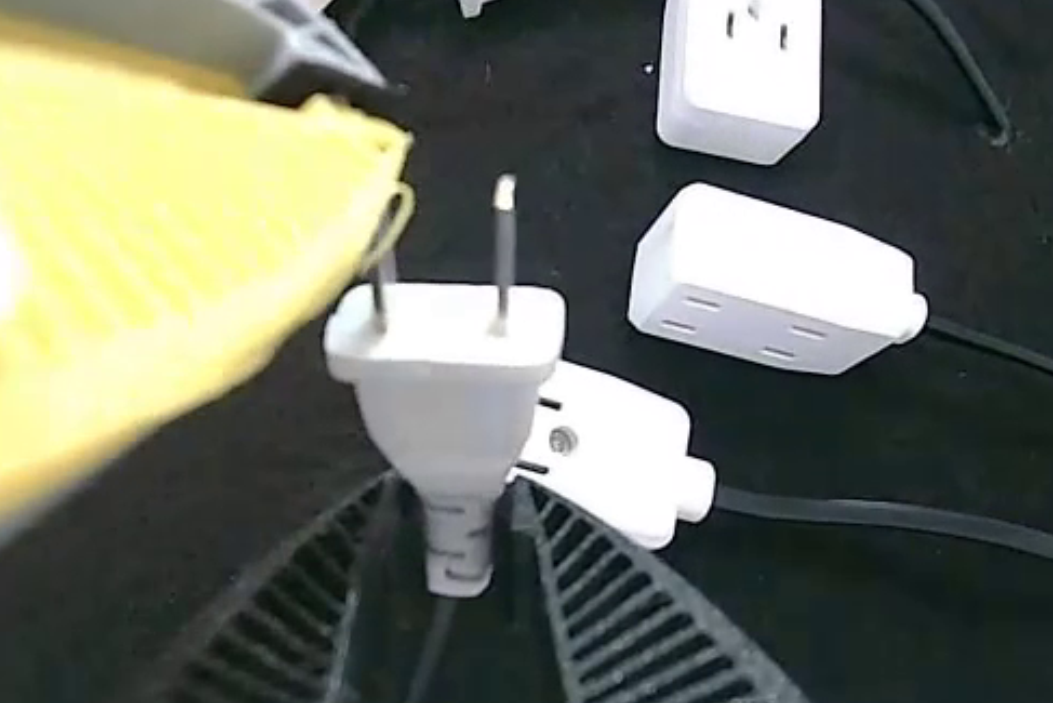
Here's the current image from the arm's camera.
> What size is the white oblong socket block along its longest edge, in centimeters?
5.7 centimeters
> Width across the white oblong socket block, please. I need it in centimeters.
3.1 centimeters
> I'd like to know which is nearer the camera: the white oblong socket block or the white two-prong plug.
the white two-prong plug
